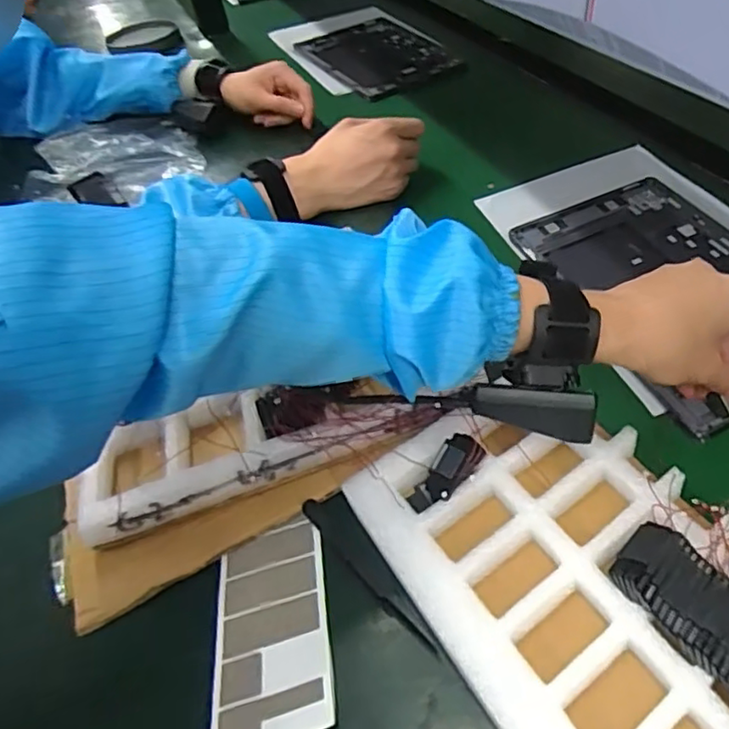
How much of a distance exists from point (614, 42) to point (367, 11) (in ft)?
1.905

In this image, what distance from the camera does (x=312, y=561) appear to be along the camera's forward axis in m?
0.381

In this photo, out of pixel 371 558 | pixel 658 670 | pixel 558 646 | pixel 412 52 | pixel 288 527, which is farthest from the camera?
pixel 412 52

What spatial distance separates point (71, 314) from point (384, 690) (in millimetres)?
228

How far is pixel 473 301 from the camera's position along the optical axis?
0.965ft

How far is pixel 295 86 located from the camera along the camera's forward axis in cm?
71.4

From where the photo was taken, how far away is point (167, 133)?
765 millimetres

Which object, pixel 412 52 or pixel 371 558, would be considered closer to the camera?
pixel 371 558

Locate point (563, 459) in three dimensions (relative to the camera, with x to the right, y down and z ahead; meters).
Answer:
(0.125, 0.058, 0.382)

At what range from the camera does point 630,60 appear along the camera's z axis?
53.4 cm

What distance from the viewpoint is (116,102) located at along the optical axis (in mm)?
781

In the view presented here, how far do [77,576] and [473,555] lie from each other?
0.759 ft

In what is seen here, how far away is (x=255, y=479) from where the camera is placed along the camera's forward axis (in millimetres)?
402

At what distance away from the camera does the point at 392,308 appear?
0.966ft

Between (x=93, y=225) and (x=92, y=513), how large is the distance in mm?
195

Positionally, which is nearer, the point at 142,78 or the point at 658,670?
the point at 658,670

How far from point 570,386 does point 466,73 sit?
1.995 ft

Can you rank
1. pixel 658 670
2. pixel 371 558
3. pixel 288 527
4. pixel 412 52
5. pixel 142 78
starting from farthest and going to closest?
pixel 412 52
pixel 142 78
pixel 288 527
pixel 371 558
pixel 658 670

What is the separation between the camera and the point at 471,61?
2.619 ft

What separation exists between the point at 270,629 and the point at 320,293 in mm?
188

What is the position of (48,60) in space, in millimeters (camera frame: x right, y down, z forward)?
(-375, -373, 783)

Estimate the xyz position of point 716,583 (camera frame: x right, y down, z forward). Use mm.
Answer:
(163, 100, 277)
